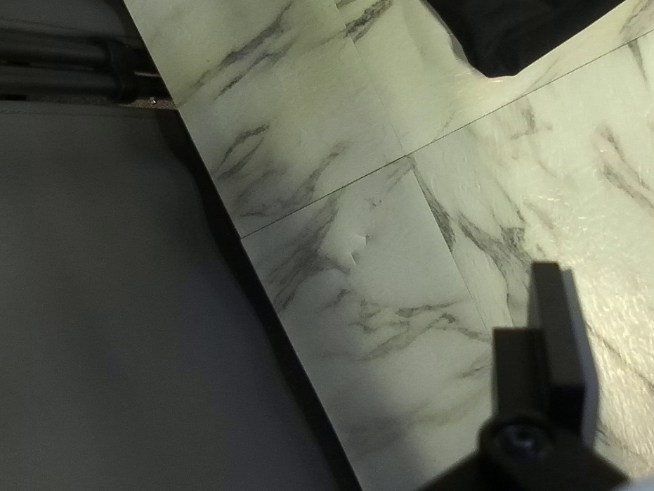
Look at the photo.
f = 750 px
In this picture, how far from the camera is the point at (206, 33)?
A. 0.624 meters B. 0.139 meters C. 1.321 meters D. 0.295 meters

A. 0.624 meters

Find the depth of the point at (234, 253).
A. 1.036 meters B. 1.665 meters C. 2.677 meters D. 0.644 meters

D. 0.644 meters

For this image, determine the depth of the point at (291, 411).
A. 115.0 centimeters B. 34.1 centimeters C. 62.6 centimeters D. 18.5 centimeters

C. 62.6 centimeters

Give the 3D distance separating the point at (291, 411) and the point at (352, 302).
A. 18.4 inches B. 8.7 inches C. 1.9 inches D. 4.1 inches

D. 4.1 inches

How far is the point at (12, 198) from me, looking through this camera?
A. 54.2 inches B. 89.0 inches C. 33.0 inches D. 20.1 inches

D. 20.1 inches

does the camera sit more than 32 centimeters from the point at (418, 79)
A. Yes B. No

A. Yes

